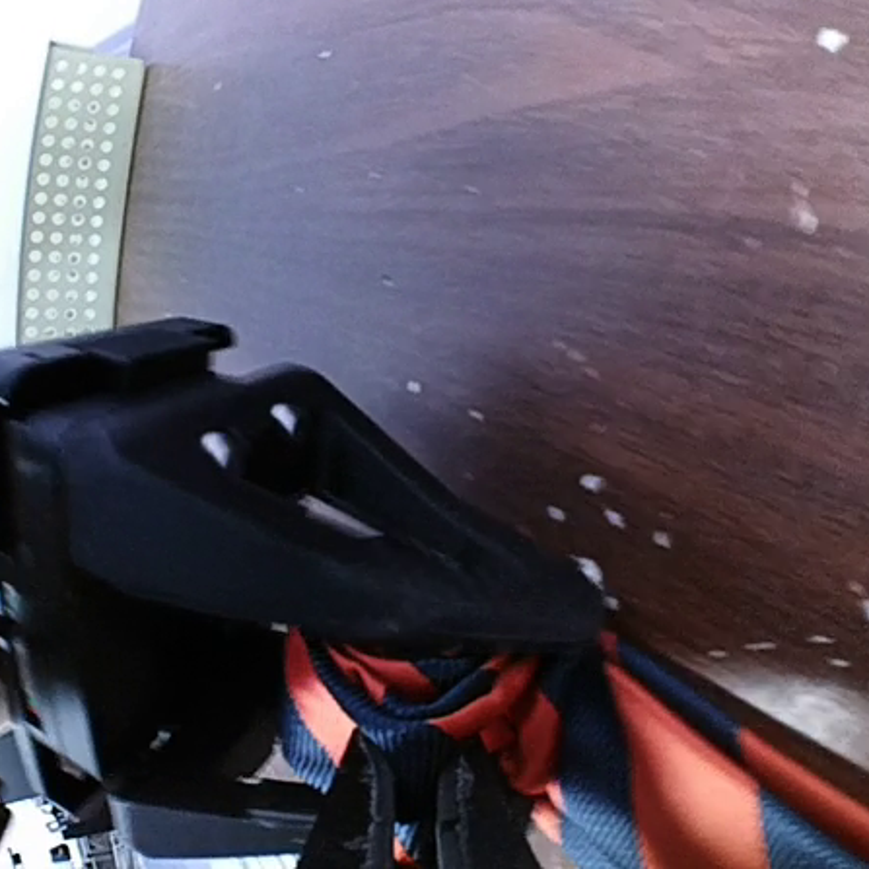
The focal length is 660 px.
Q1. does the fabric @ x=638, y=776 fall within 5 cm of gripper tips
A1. yes

